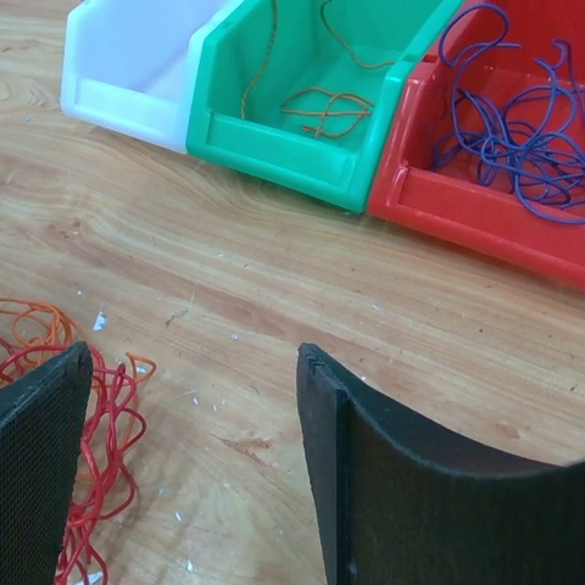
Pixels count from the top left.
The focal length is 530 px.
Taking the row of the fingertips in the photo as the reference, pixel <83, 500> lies below it.
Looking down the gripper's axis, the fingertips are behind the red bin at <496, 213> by 10.0cm.
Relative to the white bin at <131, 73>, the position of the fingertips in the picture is lower.
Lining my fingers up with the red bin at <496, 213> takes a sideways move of 13.4cm to the right.
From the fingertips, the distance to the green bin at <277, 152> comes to 17.8cm.
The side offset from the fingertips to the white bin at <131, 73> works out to 6.2cm to the left.
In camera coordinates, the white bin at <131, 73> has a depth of 41.2cm.
